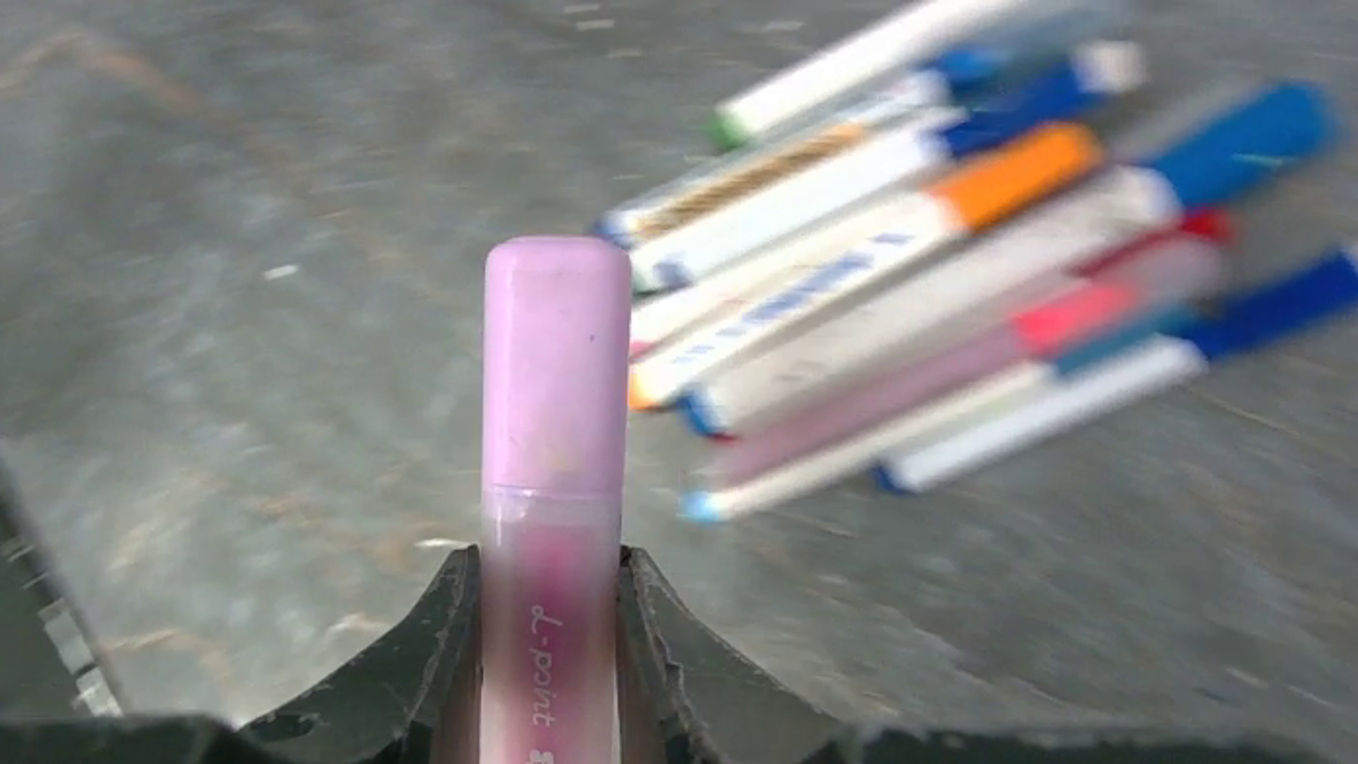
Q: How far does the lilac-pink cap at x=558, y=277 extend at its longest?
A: around 3.9 cm
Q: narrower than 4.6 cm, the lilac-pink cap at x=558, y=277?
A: yes
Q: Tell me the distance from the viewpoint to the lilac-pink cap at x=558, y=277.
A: around 13.0 cm
